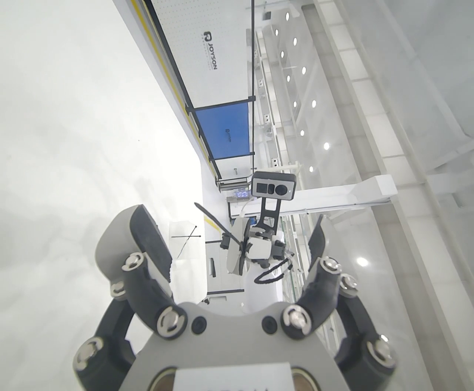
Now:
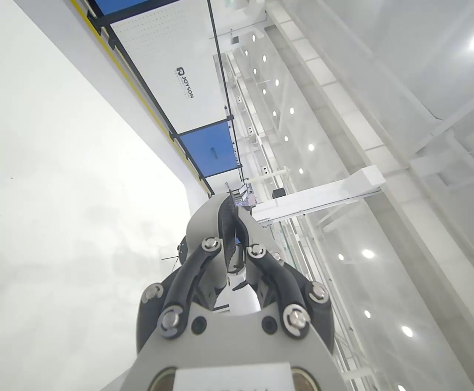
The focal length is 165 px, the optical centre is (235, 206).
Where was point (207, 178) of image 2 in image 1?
[217, 161]
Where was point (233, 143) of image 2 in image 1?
[250, 127]
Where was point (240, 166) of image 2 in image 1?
[252, 153]
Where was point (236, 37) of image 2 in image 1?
[269, 13]
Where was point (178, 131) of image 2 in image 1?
[195, 105]
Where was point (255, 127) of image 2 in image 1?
[272, 116]
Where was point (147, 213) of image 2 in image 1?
[162, 181]
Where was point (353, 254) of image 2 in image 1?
[347, 260]
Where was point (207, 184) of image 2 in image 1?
[216, 167]
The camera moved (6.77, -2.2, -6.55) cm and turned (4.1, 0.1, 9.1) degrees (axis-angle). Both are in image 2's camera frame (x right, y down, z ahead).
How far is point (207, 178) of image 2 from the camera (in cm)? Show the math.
Same point in image 1: (217, 161)
Lens distortion: small
Corrected for the turn = (217, 161) rotated by (-4.1, -0.1, -9.1) degrees = (211, 177)
Disparity in x = 211 - 207 = 4 px, too small to triangulate
Depth by eye ≈ 389.9 cm
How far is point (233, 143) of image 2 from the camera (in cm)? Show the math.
Same point in image 1: (250, 127)
Lens distortion: small
Corrected for the turn = (250, 127) rotated by (-4.1, -0.1, -9.1) degrees = (238, 140)
Disparity in x = 238 - 233 = 5 px, too small to triangulate
Depth by eye ≈ 310.1 cm
